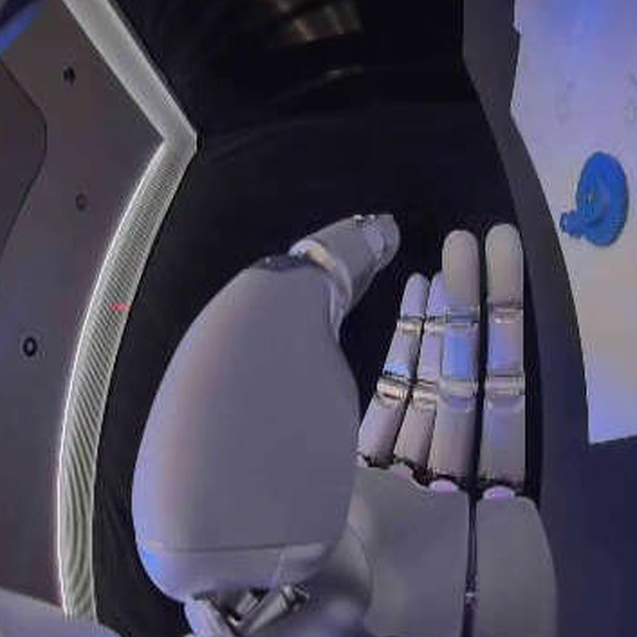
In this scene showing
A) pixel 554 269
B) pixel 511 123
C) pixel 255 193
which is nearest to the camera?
pixel 554 269

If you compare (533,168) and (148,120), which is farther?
(148,120)

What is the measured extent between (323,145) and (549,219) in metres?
0.822

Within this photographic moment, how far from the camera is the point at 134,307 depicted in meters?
1.187

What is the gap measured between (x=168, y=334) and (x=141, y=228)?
0.725 m

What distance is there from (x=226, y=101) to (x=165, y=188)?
588 mm

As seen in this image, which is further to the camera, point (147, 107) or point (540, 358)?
point (147, 107)

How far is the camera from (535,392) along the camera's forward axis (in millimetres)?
246

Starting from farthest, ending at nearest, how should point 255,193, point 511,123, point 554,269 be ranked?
point 255,193 → point 511,123 → point 554,269

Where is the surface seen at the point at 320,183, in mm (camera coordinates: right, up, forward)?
(2, 376, 801)

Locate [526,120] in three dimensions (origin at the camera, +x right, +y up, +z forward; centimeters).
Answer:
(28.6, 22.9, 22.1)

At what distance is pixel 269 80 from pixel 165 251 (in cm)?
92.3

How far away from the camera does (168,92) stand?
134.6 cm

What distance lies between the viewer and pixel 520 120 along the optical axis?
23.7cm

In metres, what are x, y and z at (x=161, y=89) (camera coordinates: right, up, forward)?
(-1.181, 1.337, 1.297)

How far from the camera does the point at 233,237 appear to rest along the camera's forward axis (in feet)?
3.066

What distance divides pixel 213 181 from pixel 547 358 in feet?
4.705

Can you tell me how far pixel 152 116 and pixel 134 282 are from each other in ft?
3.121

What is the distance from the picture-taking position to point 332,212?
73.0 cm

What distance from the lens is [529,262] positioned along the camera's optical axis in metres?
0.285

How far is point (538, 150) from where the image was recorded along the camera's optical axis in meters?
0.202

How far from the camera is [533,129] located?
0.676 feet
